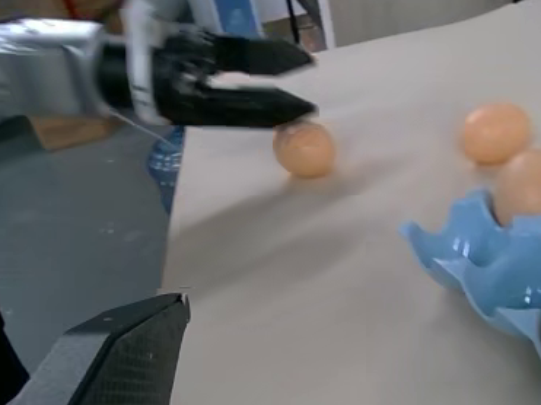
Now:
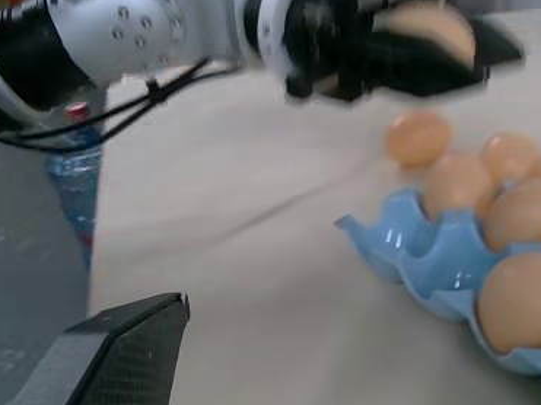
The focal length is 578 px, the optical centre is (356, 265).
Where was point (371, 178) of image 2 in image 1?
[443, 178]
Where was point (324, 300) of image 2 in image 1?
[385, 311]
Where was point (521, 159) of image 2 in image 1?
out of view
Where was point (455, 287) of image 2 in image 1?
[524, 305]
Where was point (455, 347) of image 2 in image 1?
[522, 368]
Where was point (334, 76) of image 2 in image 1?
moved
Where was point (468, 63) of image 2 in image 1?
moved
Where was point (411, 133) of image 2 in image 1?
[487, 129]
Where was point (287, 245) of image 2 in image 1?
[352, 250]
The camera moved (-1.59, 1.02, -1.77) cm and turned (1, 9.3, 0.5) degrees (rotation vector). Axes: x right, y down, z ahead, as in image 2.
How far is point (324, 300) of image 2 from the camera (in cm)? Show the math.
Same point in image 1: (385, 311)
Lens distortion: small
Without the rotation = (385, 311) rotated by (-1, -9.3, -0.5) degrees = (291, 322)
Shift in x = 291 − 324 = -33 px
Pixels from centre = 291 − 356 = -65 px
Depth = (focal length × move right − pixels from centre × move ahead) / shift = (578 × (-1.59) − (-65) × (-1.77)) / (-33) = (-919.02 − 115.05) / (-33) = -1034.07 / (-33) = 31.3 cm
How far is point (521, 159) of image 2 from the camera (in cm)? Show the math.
Same point in image 1: out of view, so can't triangulate
Depth by eye ≈ 33.9 cm
